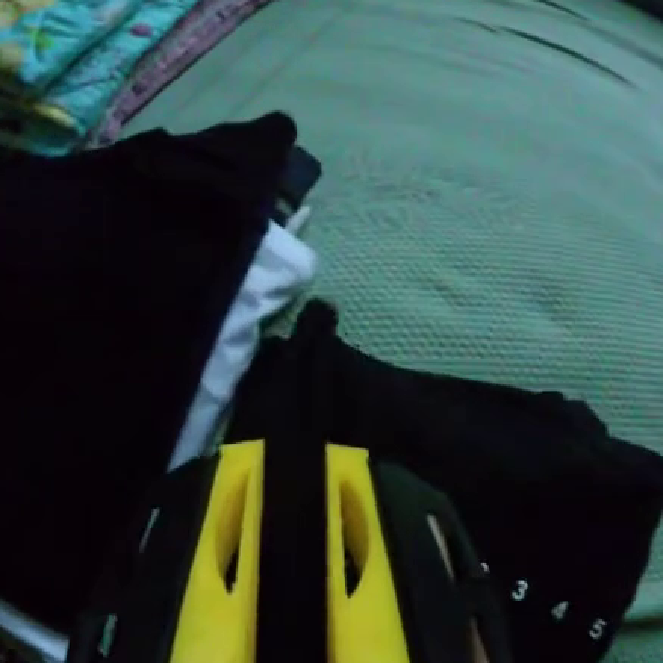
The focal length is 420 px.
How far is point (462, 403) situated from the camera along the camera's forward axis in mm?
254

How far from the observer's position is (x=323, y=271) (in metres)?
0.316

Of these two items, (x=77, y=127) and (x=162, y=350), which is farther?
(x=77, y=127)

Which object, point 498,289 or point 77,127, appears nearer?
point 498,289

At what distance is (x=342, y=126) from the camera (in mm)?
407

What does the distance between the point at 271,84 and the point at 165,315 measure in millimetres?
357

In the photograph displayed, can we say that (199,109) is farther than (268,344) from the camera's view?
Yes

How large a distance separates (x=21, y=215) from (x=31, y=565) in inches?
9.67

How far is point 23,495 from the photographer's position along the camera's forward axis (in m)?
0.219

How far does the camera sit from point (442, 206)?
1.122 ft

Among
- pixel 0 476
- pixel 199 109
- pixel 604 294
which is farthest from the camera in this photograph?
pixel 199 109

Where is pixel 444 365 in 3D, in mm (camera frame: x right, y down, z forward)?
(74, 20, 275)

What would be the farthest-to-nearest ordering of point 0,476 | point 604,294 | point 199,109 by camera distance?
1. point 199,109
2. point 604,294
3. point 0,476

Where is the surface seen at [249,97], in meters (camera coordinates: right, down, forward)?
(-0.086, -0.270, 0.456)

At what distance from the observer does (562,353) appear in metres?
0.277

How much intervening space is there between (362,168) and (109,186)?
0.207 metres

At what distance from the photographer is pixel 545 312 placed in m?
0.292

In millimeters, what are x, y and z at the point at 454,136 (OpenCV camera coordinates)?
(115, -189, 389)

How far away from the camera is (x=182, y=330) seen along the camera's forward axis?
247mm

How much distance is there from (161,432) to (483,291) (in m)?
0.239

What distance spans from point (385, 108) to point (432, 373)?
0.969 ft

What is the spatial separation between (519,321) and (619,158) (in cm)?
26.1

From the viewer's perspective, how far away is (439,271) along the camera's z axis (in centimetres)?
31.0
